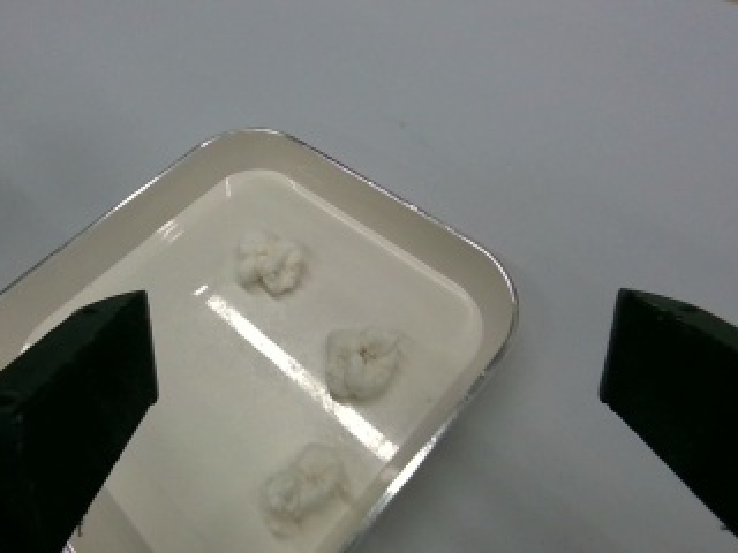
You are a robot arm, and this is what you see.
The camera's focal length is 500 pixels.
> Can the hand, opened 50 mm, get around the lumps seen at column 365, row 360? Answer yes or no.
yes
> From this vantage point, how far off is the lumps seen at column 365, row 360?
Depth: 6 in.
